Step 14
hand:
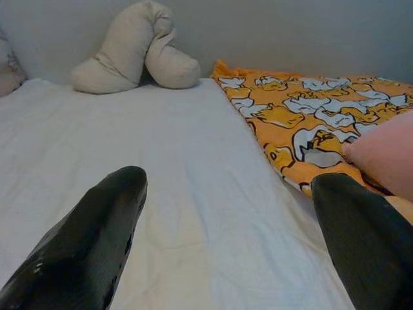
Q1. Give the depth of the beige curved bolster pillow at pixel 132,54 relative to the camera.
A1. 92.4 centimeters.

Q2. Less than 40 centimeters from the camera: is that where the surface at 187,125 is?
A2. No.

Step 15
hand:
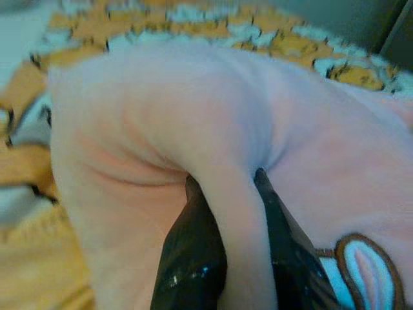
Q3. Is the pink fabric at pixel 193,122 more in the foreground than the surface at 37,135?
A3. Yes.

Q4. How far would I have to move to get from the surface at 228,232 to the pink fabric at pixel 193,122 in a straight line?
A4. 3.1 centimeters.

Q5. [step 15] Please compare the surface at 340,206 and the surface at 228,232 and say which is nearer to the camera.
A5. The surface at 228,232.

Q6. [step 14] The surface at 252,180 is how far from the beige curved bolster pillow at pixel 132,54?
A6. 70.4 centimeters.

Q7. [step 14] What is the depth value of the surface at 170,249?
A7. 32.1 centimeters.

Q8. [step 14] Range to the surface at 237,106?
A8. 79.3 centimeters.

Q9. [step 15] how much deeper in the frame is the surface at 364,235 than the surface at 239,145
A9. 2.3 centimeters.

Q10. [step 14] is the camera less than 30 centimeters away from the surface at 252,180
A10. No.

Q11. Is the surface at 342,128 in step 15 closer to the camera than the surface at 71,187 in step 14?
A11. Yes.

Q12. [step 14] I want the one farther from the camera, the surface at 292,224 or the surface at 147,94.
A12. The surface at 147,94.

